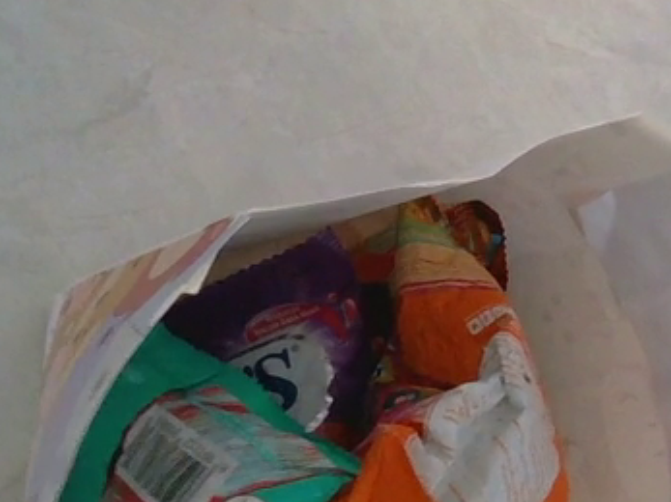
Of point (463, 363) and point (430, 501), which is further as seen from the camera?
point (463, 363)

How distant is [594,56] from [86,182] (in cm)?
37.8

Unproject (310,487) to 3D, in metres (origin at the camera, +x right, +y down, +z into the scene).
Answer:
(-0.005, 0.046, 0.145)

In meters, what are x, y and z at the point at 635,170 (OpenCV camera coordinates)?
(0.083, -0.022, 0.210)

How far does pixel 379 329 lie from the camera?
0.653ft

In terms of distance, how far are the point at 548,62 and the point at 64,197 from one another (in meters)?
0.345

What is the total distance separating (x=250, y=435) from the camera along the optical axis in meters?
0.157

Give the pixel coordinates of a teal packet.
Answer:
(132, 460)

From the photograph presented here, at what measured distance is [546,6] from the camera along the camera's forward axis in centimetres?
55.7

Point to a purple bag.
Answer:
[285, 338]

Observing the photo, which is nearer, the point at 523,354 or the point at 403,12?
the point at 523,354

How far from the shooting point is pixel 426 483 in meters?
0.152

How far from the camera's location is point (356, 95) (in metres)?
0.478

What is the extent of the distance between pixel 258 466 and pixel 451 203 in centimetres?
11.1

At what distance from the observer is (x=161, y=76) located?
0.430 m

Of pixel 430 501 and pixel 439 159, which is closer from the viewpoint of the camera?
pixel 430 501

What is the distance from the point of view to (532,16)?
0.550 meters

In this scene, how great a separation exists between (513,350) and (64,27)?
332mm

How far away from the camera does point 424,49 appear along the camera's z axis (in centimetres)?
50.6
